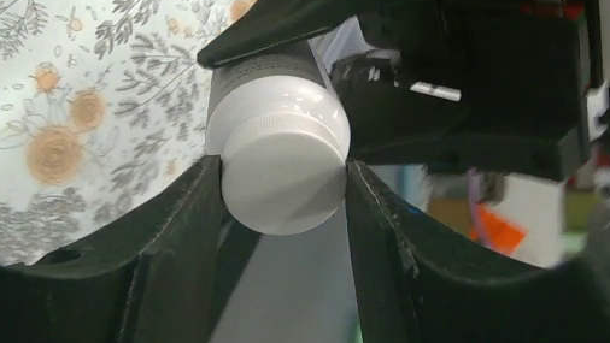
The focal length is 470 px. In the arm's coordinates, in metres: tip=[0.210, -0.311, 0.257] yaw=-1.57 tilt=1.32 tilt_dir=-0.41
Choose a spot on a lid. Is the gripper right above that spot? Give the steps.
Lid: pixel (282, 158)
Spot straight below the gripper: (284, 168)
Offset right in the image ≈ -0.010 m
Offset up in the image ≈ 0.001 m
Image right, in the arm's axes = (cos(yaw), sin(yaw)) = (cos(-1.57), sin(-1.57)) = (0.001, -1.000)
Image up, in the arm's axes = (-sin(yaw), cos(yaw)) = (1.000, 0.001)
Move = offset right × image right + offset up × image up = -0.010 × (0.001, -1.000) + 0.001 × (1.000, 0.001) = (0.001, 0.010) m
Target = tip + move = (0.210, -0.311) + (0.001, 0.010) = (0.211, -0.301) m
Distance to move = √(0.001² + 0.010²) = 0.010 m
Lined up (within 0.02 m)? 0.010 < 0.02, so yes
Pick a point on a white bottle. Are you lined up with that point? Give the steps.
White bottle: pixel (277, 124)
Spot straight below the gripper: (284, 168)
Offset right in the image ≈ -0.013 m
Offset up in the image ≈ 0.011 m
Image right, in the arm's axes = (cos(yaw), sin(yaw)) = (cos(-1.57), sin(-1.57)) = (0.001, -1.000)
Image up, in the arm's axes = (-sin(yaw), cos(yaw)) = (1.000, 0.001)
Move = offset right × image right + offset up × image up = -0.013 × (0.001, -1.000) + 0.011 × (1.000, 0.001) = (0.011, 0.013) m
Target = tip + move = (0.210, -0.311) + (0.011, 0.013) = (0.221, -0.298) m
Distance to move = √(0.011² + 0.013²) = 0.017 m
Lined up (within 0.02 m)? 0.017 < 0.02, so yes
